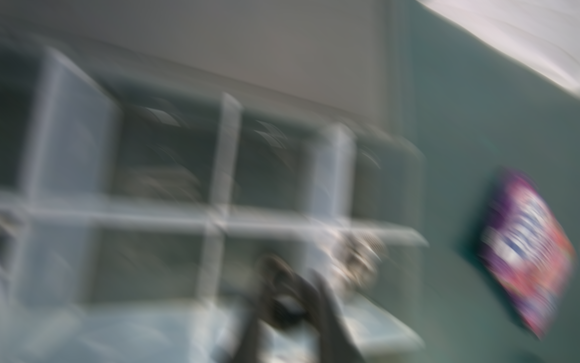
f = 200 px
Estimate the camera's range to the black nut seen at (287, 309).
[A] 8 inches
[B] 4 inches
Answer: B
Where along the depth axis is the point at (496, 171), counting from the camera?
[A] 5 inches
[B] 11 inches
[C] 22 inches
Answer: B
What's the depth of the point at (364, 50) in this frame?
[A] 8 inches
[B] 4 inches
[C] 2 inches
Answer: A
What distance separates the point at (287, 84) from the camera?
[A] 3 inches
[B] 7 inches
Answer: B
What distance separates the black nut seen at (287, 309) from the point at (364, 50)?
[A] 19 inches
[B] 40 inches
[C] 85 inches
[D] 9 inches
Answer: D
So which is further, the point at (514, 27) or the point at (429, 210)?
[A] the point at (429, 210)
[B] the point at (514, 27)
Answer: B
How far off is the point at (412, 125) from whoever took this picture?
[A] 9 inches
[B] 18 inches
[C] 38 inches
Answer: A
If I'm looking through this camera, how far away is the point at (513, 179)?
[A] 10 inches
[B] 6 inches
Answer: A
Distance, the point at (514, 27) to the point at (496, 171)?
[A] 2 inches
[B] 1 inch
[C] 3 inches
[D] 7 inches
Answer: D
